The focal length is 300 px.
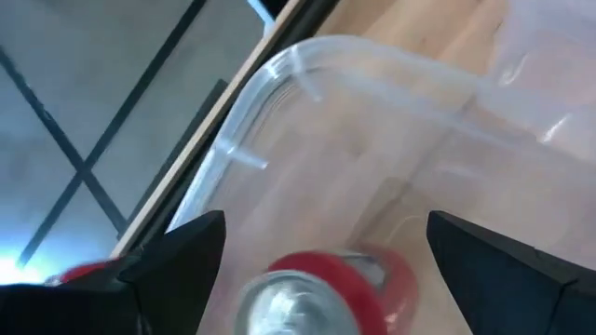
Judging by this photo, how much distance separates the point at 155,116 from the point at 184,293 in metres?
1.496

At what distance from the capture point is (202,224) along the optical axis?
91 mm

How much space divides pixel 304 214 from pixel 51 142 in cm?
198.9

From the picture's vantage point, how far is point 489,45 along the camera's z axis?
209 millimetres

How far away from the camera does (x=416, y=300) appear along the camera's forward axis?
210mm

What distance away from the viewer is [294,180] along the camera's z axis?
0.250m

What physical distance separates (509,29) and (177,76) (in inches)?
54.96

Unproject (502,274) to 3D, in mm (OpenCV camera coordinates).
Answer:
(49, 25, 73)

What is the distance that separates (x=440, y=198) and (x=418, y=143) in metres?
0.042

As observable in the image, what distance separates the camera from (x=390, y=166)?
0.738ft

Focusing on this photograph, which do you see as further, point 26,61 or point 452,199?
point 26,61

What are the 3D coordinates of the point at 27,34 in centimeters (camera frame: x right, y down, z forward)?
(-165.7, -82.2, 181.2)

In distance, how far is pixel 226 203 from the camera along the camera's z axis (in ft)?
0.885

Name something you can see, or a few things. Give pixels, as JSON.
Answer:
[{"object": "red can", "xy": [320, 286]}]

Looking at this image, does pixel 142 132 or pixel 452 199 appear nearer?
pixel 452 199

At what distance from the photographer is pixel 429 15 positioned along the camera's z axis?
225mm

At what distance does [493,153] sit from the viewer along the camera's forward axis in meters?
0.203

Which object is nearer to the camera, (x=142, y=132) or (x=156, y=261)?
(x=156, y=261)
